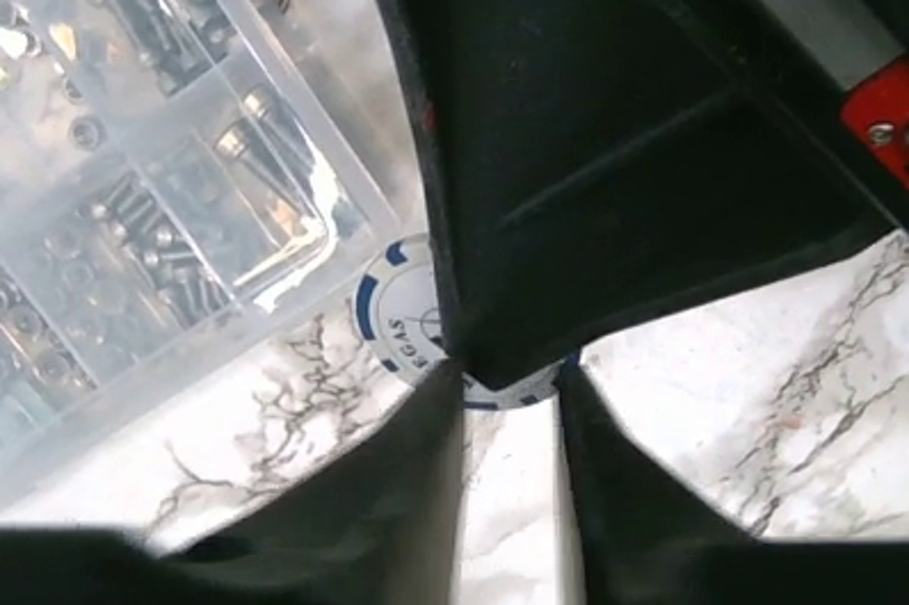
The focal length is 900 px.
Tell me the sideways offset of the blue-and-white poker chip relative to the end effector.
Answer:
Left 1.8 cm.
